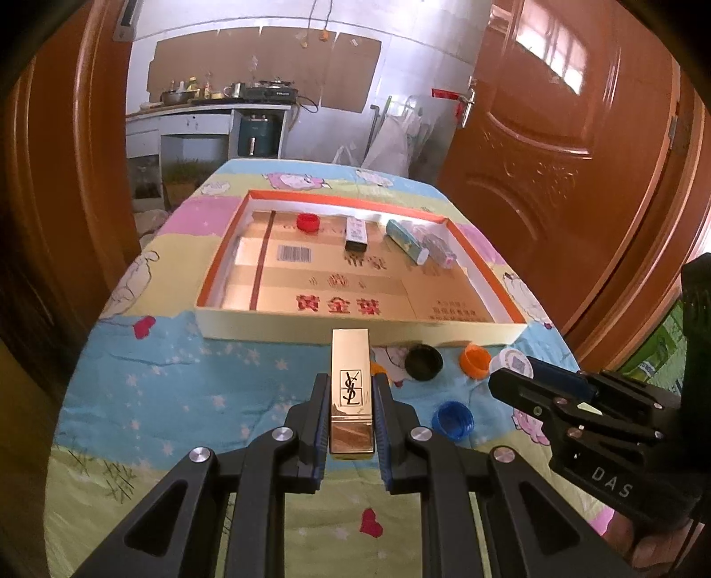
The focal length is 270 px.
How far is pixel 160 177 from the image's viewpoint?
4.406 ft

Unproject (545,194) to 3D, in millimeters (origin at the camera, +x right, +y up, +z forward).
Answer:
(511, 310, 544)

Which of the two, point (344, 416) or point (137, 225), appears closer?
point (344, 416)

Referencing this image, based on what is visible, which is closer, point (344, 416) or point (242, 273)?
point (344, 416)

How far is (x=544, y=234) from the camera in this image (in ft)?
1.865

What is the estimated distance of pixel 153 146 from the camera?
1.163 metres

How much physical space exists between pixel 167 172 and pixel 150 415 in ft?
6.510

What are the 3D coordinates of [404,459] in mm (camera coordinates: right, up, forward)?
(16, -45, 74)

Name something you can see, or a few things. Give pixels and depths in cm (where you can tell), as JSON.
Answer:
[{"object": "gold lipstick case", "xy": [350, 391], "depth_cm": 11.2}, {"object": "blue cap", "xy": [453, 420], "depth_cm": 18.3}, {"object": "kitchen counter", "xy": [200, 115], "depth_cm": 110.8}, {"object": "clear pink-tipped tube", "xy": [440, 250]}, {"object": "black cap", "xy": [423, 362], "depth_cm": 21.1}, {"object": "shallow orange-rimmed box", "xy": [296, 327], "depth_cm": 19.3}]

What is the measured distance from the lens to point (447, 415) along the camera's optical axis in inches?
7.25

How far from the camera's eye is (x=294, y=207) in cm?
35.2

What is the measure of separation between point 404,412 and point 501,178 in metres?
0.888

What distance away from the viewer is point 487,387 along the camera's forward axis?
21.2 cm

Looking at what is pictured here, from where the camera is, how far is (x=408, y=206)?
486 millimetres

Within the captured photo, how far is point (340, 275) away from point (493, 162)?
0.802m

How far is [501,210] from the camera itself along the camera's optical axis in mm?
724

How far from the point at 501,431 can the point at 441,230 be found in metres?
0.312

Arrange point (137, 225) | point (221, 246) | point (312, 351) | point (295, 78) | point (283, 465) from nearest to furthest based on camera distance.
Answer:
point (283, 465) → point (312, 351) → point (221, 246) → point (137, 225) → point (295, 78)
